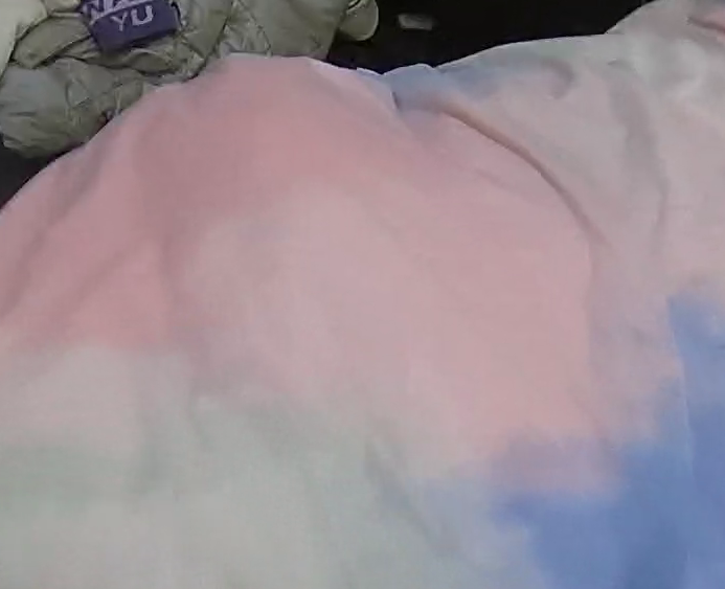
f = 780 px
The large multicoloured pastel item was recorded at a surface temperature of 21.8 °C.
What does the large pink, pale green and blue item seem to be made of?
It seems to be made of soft woven fabric.
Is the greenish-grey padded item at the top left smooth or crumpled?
Crumpled
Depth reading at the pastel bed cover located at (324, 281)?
I'd estimate 13.7 in.
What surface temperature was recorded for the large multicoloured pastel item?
Its recorded surface temperature was 21.8 °C.
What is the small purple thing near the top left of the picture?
A label with pale lettering
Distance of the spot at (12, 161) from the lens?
Depth: 29.5 in.
